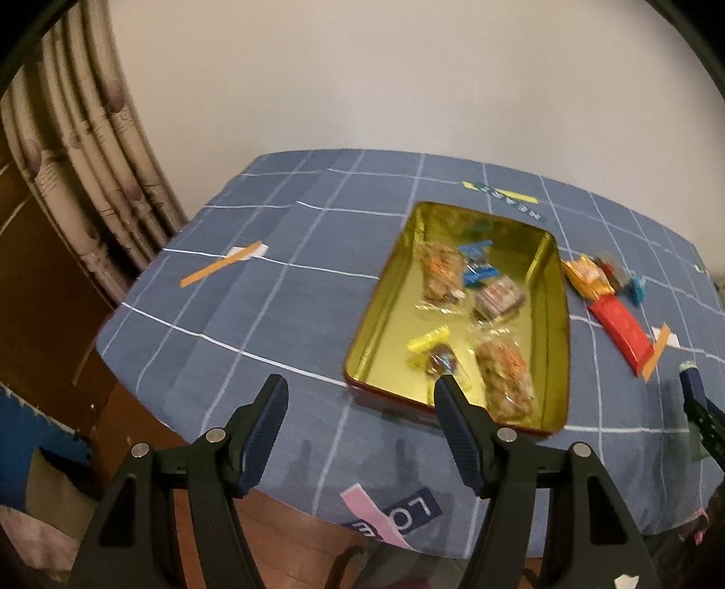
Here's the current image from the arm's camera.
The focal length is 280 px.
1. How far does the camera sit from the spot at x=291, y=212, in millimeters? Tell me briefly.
The distance between the lens and the spot at x=291, y=212 is 406 mm.
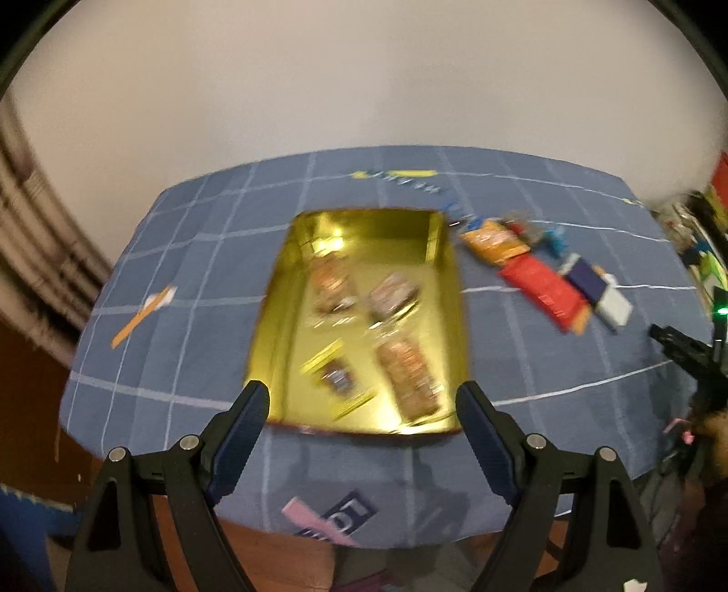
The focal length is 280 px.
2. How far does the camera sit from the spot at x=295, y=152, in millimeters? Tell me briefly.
The distance between the lens and the spot at x=295, y=152 is 506 mm.
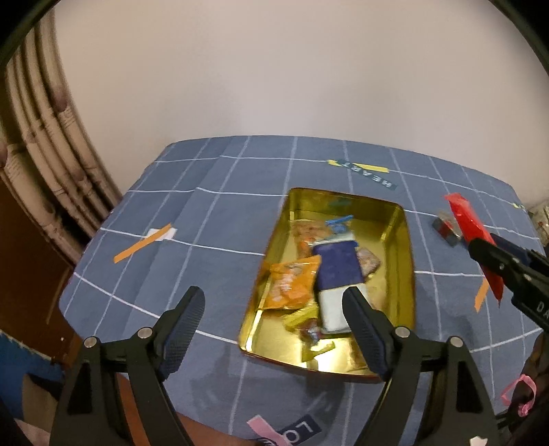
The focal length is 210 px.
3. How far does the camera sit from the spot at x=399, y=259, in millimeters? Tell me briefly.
The distance between the lens and the spot at x=399, y=259 is 254 mm.
